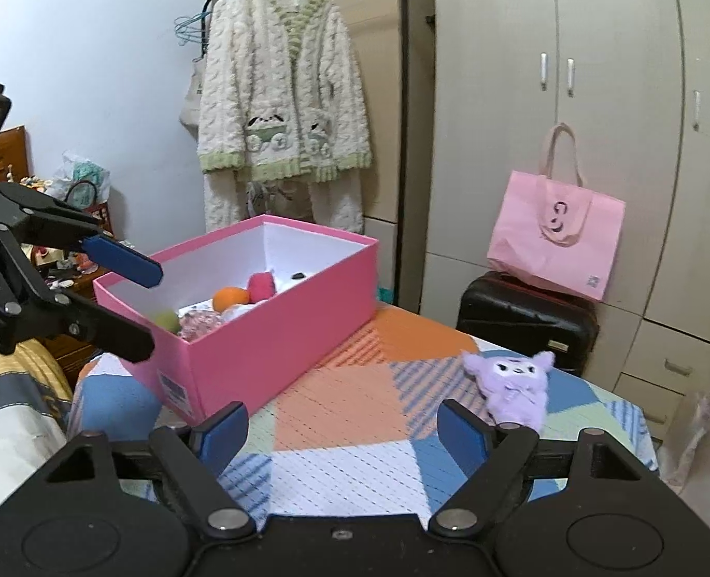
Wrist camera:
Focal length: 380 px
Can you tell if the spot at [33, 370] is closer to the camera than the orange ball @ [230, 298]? Nope
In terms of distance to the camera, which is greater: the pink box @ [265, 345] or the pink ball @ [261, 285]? pink ball
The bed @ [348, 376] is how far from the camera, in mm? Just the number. 414
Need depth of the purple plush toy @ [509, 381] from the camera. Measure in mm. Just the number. 355
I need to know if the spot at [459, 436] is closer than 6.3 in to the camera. Yep
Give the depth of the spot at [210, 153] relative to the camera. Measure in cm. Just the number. 95.4
